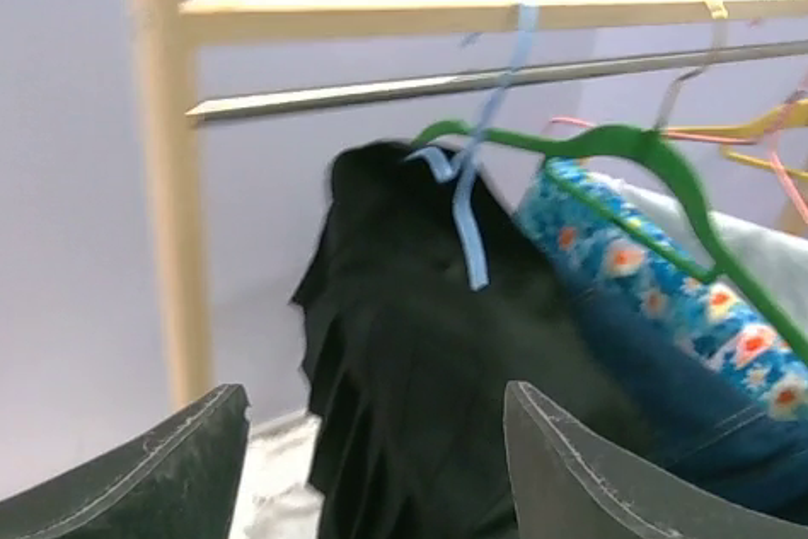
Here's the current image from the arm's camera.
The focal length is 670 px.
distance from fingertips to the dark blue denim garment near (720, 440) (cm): 34
